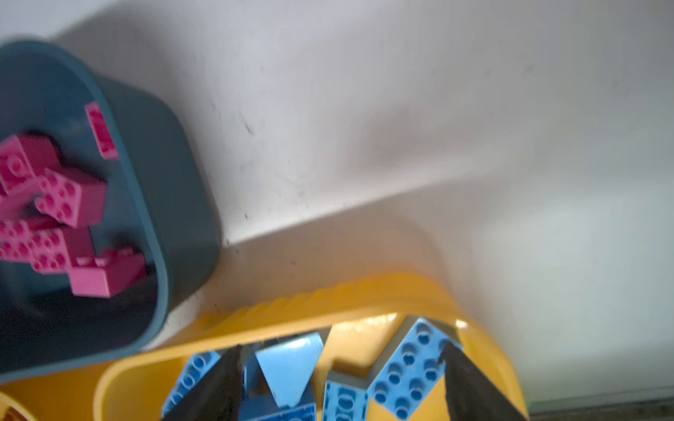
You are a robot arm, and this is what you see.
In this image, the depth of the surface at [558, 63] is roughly 5.6 in.
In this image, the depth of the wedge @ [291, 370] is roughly 6.6 in.
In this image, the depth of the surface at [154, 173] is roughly 5.7 in.
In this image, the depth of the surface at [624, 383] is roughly 6.4 in.
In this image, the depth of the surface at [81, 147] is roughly 8.3 in.
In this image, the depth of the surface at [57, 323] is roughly 9.5 in.
